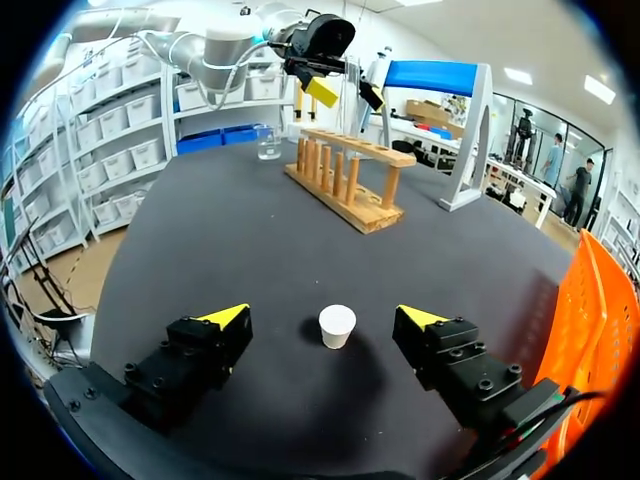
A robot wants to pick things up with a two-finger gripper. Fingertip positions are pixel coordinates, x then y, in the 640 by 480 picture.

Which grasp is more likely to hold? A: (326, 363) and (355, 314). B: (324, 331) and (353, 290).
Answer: A

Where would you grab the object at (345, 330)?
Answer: [[302, 328], [367, 338]]

